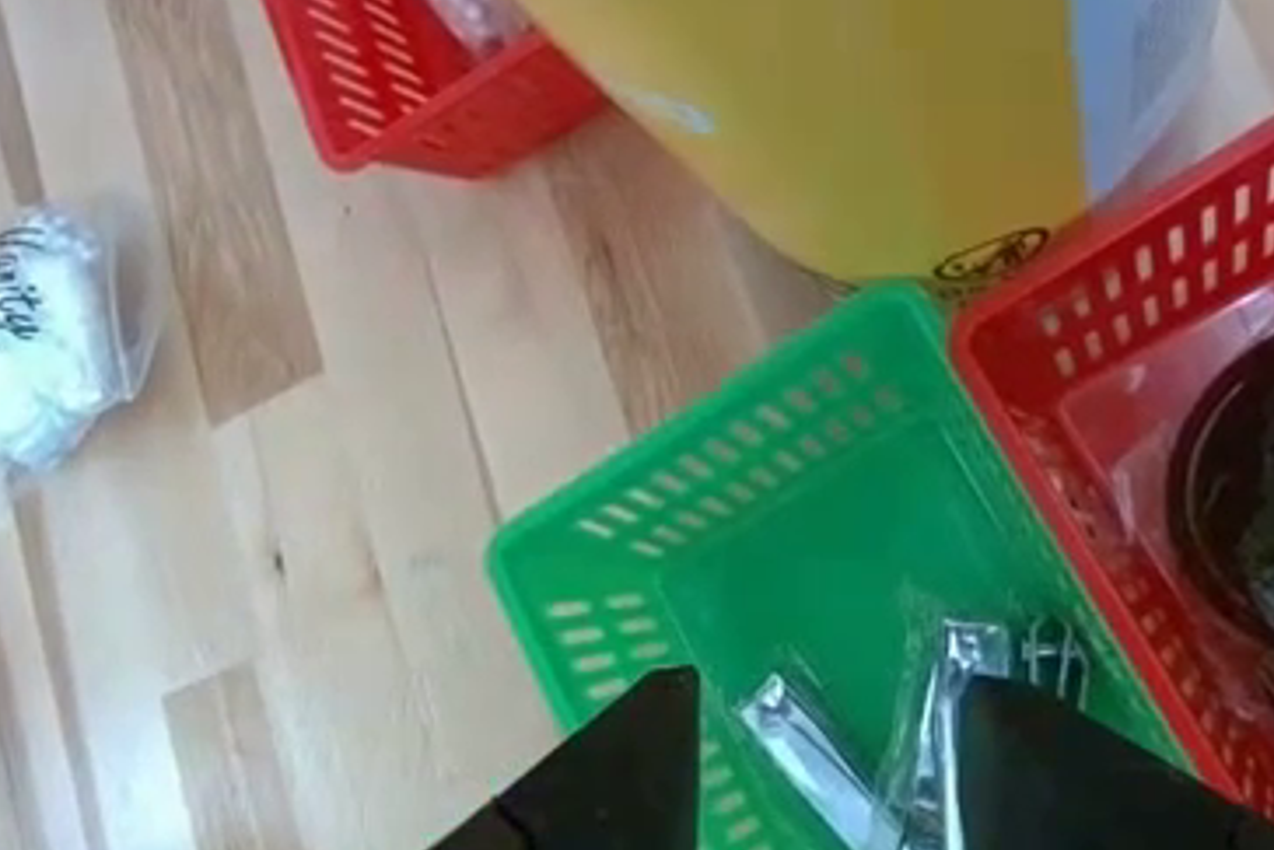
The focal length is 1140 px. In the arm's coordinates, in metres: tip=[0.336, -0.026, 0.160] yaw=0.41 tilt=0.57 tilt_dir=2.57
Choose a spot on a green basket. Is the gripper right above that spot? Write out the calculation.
Green basket: pixel (817, 498)
Where the gripper would land: (1009, 663)
Offset right in the image ≈ -0.046 m
Offset up in the image ≈ 0.041 m
Image right, in the arm's axes = (cos(yaw), sin(yaw)) = (cos(0.41), sin(0.41)) = (0.917, 0.399)
Image up, in the arm's axes = (-sin(yaw), cos(yaw)) = (-0.399, 0.917)
Move = offset right · image right + offset up · image up = -0.046 · (0.917, 0.399) + 0.041 · (-0.399, 0.917) = (-0.059, 0.019) m
Goal = tip + move = (0.336, -0.026) + (-0.059, 0.019) = (0.277, -0.007) m
Length of the move = √((-0.059)² + 0.019²) = 0.062 m
Lined up (within 0.02 m)? 0.062 ≥ 0.02, so no
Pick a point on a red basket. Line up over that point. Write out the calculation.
Red basket: pixel (383, 85)
Where the gripper would land: (1009, 663)
Offset right in the image ≈ -0.157 m
Offset up in the image ≈ 0.153 m
Image right, in the arm's axes = (cos(yaw), sin(yaw)) = (cos(0.41), sin(0.41)) = (0.917, 0.399)
Image up, in the arm's axes = (-sin(yaw), cos(yaw)) = (-0.399, 0.917)
Move = offset right · image right + offset up · image up = -0.157 · (0.917, 0.399) + 0.153 · (-0.399, 0.917) = (-0.205, 0.078) m
Goal = tip + move = (0.336, -0.026) + (-0.205, 0.078) = (0.131, 0.052) m
Length of the move = √((-0.205)² + 0.078²) = 0.219 m
Lined up before the move (within 0.02 m)? 0.219 ≥ 0.02, so no
